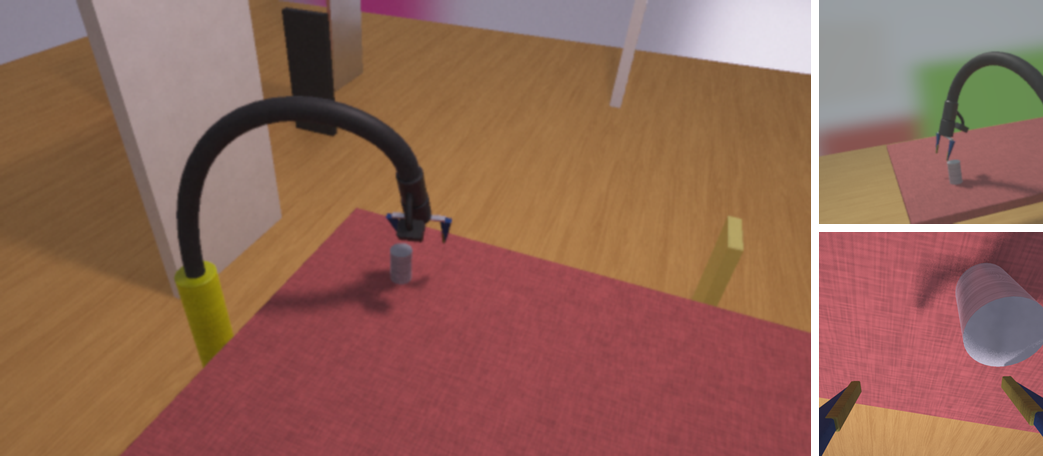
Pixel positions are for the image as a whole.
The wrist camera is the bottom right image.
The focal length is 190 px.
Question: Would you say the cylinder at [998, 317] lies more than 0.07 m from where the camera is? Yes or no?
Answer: Yes.

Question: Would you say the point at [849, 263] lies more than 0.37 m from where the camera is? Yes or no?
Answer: No.

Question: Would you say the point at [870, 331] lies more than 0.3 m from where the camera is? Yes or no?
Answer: No.

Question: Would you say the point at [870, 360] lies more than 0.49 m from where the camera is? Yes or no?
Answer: No.

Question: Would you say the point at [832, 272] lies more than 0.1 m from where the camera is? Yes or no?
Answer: Yes.

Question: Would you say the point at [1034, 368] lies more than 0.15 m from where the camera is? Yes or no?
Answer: Yes.

